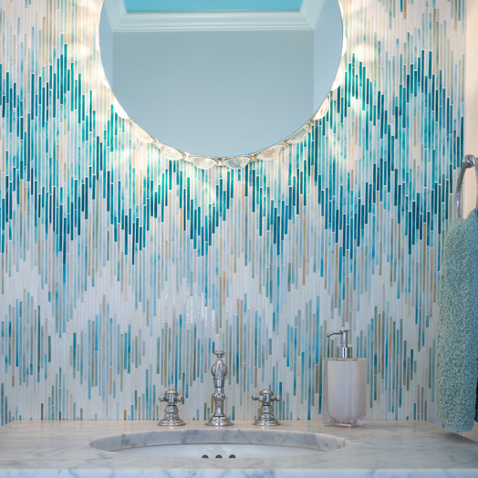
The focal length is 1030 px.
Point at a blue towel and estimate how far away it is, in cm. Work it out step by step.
Location: (466, 327)
Opposite edges: (464, 431), (473, 210)
Apparent span = sqrt((473 - 464)^2 + (431 - 210)^2) = 221 px
Real span ≈ 35.2 cm
Depth = focal length * real span / apparent span = 1030 * 35.2 / 221 = 164.1 cm
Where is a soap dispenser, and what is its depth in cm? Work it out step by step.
Location: (344, 386)
Opposite edges: (343, 328), (344, 424)
Apparent span = sqrt((344 - 343)^2 + (424 - 328)^2) = 96 px
Real span ≈ 16.1 cm
Depth = focal length * real span / apparent span = 1030 * 16.1 / 96 = 172.7 cm
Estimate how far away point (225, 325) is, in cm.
188.4
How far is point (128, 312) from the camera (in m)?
1.888
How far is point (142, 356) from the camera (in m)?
1.883
